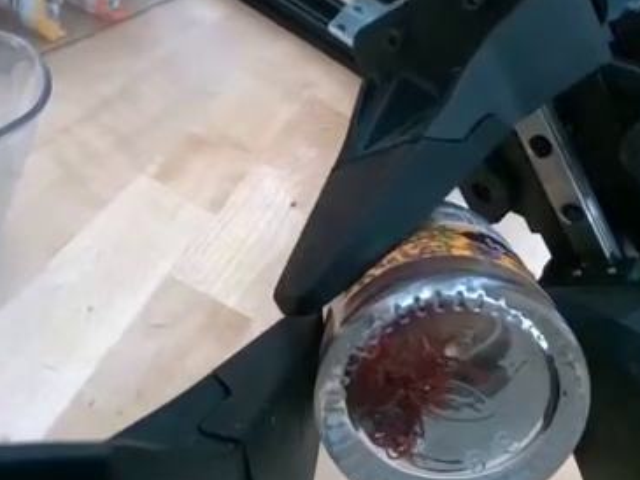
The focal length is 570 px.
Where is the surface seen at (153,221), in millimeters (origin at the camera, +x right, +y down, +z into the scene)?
(-87, -10, 310)

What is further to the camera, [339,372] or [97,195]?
[97,195]

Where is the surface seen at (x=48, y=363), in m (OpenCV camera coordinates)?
(-0.109, 0.050, 0.244)

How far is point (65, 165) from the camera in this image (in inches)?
12.13

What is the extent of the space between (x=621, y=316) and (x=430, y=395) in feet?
0.202

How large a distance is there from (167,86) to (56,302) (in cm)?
17.5

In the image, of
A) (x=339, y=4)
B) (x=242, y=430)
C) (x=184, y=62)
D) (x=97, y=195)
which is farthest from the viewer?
(x=339, y=4)

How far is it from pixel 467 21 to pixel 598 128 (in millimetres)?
43

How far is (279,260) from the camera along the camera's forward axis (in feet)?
1.082

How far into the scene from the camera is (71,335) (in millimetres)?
255

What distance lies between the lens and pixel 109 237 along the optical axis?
0.293 m

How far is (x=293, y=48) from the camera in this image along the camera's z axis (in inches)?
18.78

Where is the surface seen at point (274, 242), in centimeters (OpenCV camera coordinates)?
(-2.6, 0.1, 33.6)

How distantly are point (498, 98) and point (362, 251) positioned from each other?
0.126 feet

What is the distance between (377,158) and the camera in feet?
0.339

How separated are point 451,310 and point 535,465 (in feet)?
0.091

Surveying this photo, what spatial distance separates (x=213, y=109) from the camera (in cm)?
38.6

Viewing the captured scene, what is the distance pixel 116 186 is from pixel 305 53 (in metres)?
0.231

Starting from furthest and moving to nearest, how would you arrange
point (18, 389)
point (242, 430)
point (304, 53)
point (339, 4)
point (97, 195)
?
1. point (339, 4)
2. point (304, 53)
3. point (97, 195)
4. point (18, 389)
5. point (242, 430)

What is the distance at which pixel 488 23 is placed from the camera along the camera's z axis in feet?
0.348

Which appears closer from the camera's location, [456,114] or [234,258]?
[456,114]

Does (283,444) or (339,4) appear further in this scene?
(339,4)

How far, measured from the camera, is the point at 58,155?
31.1 cm
